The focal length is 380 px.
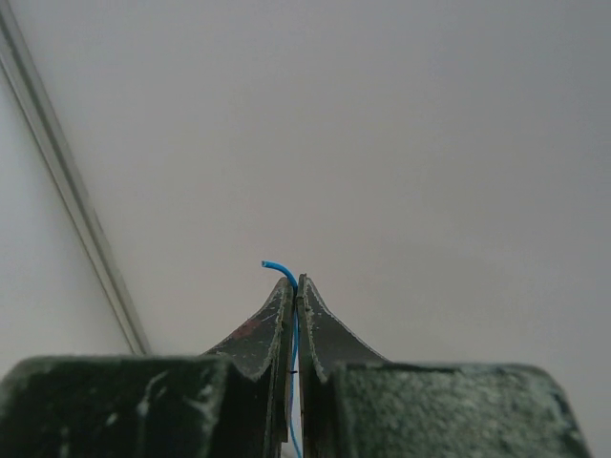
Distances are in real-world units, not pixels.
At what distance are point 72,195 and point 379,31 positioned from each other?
51.0cm

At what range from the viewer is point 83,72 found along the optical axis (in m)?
0.464

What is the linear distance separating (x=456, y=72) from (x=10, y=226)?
0.606 m

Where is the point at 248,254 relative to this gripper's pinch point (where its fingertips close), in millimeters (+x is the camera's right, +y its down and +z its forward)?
(-75, 11, 373)

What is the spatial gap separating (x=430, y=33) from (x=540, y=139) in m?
0.128

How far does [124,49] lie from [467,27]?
365mm

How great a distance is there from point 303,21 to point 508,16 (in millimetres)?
172

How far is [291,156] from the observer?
16.37 inches

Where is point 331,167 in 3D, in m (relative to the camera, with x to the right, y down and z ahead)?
(0.028, -0.070, 0.404)

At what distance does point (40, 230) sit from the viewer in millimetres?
568

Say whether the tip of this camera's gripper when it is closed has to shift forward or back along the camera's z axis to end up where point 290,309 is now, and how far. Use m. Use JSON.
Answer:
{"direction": "back", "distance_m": 0.039}

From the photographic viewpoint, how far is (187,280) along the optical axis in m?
0.611

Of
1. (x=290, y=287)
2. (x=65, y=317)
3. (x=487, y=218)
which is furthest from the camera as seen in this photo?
(x=65, y=317)

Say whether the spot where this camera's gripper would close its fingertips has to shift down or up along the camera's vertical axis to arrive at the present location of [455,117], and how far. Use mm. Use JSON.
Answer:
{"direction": "up", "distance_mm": 121}

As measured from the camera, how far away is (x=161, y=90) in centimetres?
43.7

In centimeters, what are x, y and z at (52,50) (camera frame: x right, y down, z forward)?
(-31.5, -22.7, 46.2)

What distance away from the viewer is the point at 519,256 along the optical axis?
0.363 meters

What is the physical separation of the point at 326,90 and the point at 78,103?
0.352 metres

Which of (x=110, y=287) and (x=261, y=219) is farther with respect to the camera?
(x=110, y=287)

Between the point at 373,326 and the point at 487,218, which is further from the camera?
the point at 373,326

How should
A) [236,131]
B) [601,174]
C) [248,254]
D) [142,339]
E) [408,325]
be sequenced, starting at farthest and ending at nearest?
[142,339], [248,254], [408,325], [236,131], [601,174]

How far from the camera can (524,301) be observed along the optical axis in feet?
1.268

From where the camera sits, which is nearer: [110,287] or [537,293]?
[537,293]

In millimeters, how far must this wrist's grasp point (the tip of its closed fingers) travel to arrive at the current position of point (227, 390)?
117

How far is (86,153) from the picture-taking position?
0.543 meters

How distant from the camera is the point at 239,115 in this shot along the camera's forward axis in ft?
1.367

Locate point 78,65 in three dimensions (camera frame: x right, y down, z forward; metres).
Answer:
(-0.282, -0.208, 0.460)
